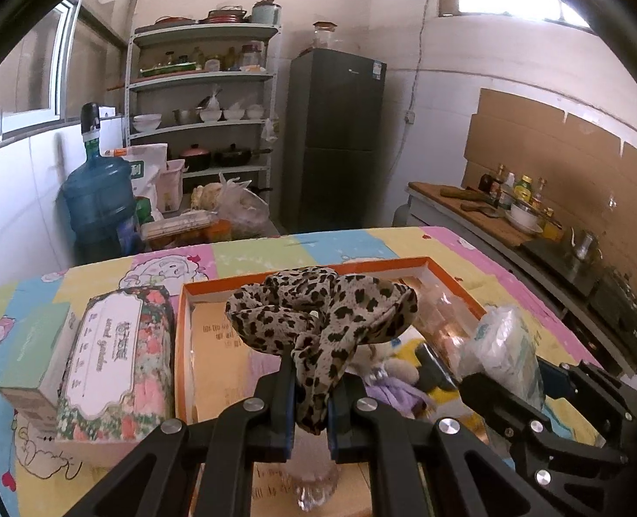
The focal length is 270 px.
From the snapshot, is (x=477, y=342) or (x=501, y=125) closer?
(x=477, y=342)

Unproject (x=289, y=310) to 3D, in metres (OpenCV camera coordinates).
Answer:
(-0.013, 0.023, 0.117)

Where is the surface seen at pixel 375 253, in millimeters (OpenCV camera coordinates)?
(85, -8, 397)

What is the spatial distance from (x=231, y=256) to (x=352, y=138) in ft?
5.47

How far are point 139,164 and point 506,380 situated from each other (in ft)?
4.24

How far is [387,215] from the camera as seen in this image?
210.4 centimetres

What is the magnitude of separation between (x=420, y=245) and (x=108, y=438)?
47.4 cm

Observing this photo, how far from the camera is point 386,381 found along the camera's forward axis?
0.16 metres

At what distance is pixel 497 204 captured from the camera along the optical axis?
1103 millimetres

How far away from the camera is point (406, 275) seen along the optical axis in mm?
331

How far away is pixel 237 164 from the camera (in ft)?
5.76

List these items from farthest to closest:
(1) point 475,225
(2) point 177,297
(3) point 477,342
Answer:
(1) point 475,225 → (2) point 177,297 → (3) point 477,342

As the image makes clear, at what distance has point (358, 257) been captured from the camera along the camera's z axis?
0.38m

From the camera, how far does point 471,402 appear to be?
10.2 centimetres

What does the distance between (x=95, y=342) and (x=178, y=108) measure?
2024 mm

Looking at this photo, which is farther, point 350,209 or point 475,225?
point 350,209

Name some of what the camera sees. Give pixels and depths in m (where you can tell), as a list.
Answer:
- fridge [336,137]: 1.695 m
- leopard-print cloth [321,323]
- water jug [97,202]
- orange-rimmed box [181,341]: 0.184 m
- floral tissue box [116,362]: 0.122 m
- green carton [31,362]

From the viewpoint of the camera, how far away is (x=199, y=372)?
0.613 feet
